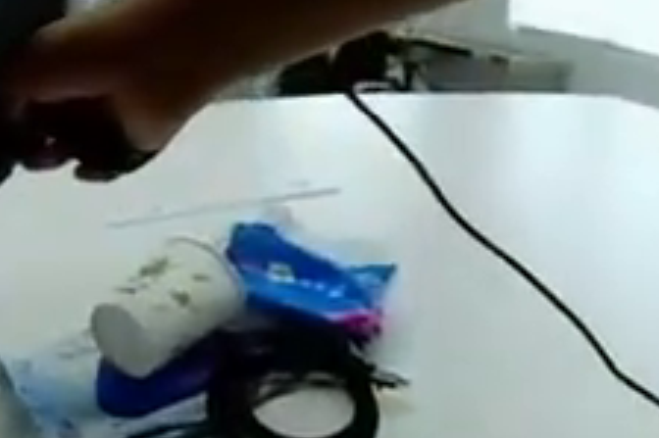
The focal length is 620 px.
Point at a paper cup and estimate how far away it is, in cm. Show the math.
Position in the image: (180, 298)
Edges: (101, 348), (227, 262)
Span in the image = sqrt((227 - 101)**2 + (348 - 262)**2) = 153 px
Physical span ~ 9.9 cm
Depth = focal length * physical span / span in the image = 620 * 9.9 / 153 = 40.1 cm
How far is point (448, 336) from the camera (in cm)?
46.1
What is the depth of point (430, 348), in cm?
44.8
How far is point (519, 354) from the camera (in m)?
0.437
